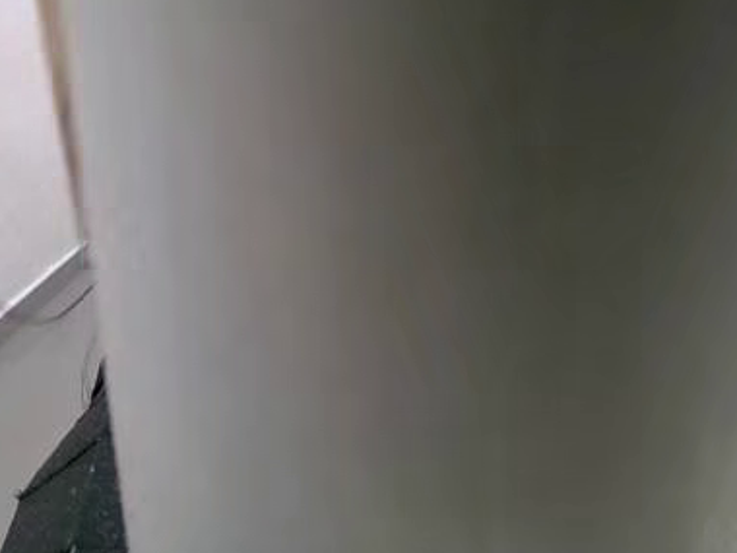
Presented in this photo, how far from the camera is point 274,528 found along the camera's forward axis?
5.7 centimetres

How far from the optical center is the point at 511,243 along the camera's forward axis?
4.7cm

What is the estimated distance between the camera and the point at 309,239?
0.159ft

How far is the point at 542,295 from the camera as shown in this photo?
4.9 cm

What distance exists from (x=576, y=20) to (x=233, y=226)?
0.92 inches

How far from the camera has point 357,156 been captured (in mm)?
46

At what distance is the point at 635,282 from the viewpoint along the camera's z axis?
1.92 inches

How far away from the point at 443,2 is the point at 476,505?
0.033m

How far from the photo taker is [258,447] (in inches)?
2.16

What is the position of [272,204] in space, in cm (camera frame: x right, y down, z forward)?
(-0.6, -0.4, 4.8)

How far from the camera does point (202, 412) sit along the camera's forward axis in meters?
0.055

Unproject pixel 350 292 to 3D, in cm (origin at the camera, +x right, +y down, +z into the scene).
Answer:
(-0.1, 0.1, 4.9)

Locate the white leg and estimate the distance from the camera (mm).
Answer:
[425,220], 47 mm

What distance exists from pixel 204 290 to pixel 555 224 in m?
0.023
